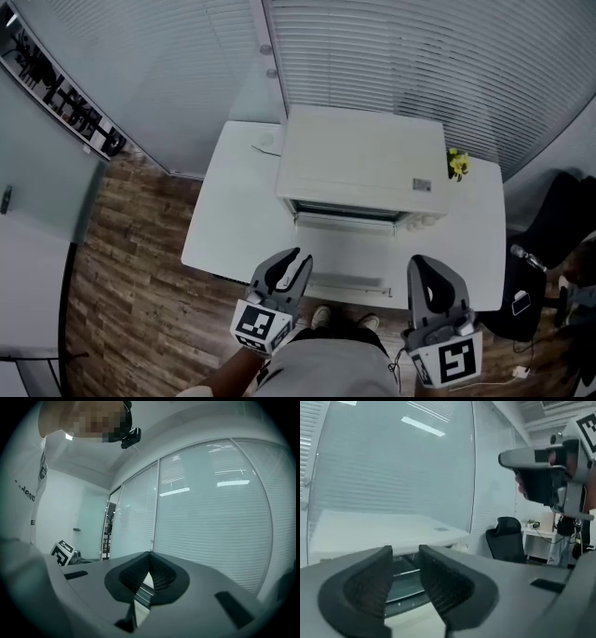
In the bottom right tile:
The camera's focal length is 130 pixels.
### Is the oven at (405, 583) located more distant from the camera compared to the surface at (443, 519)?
no

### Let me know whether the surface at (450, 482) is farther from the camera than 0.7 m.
yes

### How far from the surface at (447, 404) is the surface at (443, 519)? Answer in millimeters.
They're about 831 mm apart.

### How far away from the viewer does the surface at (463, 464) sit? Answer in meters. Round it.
Somewhere near 0.93 m.

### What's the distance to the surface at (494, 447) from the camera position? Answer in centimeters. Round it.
The camera is 125 cm from the surface at (494, 447).

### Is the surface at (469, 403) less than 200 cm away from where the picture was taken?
yes

